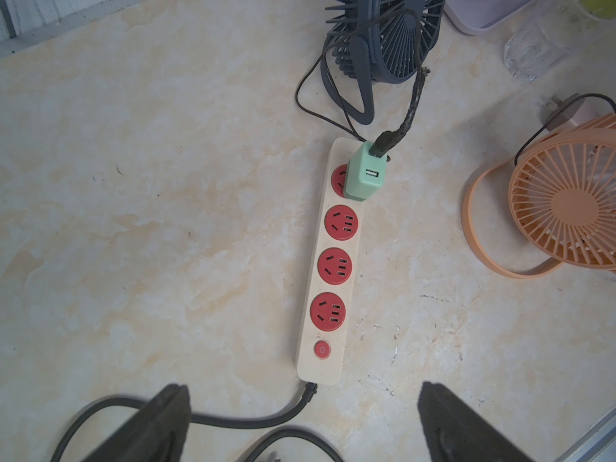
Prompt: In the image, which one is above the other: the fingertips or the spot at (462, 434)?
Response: The fingertips.

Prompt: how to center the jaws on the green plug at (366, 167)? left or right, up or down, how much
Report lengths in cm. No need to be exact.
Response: Right: 6 cm, then up: 4 cm.

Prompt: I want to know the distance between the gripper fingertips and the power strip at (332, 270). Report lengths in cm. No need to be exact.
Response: 18 cm.

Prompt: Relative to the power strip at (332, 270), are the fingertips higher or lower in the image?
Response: Lower.

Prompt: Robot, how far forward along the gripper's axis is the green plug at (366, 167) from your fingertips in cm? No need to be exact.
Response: 18 cm.

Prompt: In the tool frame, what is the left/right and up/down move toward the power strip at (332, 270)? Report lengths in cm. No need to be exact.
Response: Right: 4 cm, then down: 6 cm.

